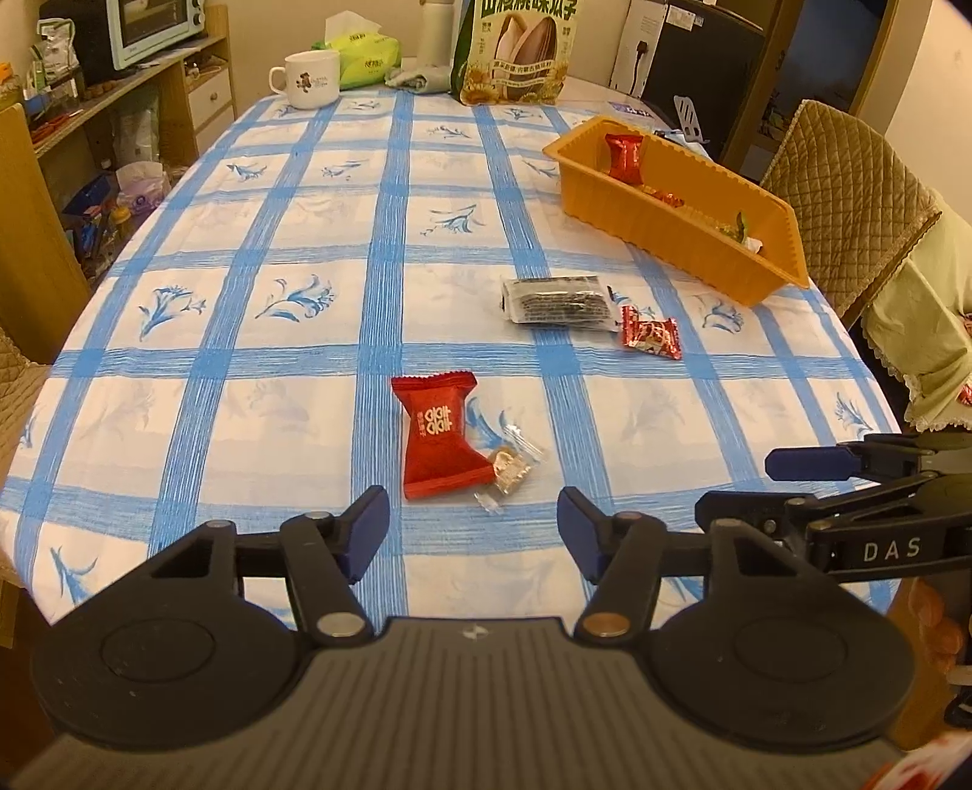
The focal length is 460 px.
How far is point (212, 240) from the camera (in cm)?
34.9
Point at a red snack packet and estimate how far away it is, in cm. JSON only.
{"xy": [440, 459], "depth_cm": 23.3}
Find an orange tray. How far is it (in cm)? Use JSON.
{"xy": [676, 237], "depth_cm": 37.0}
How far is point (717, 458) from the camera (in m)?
0.274
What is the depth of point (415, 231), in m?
0.380
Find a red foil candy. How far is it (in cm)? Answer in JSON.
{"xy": [646, 335], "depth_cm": 31.5}
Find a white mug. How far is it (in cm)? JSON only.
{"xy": [311, 75], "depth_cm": 51.3}
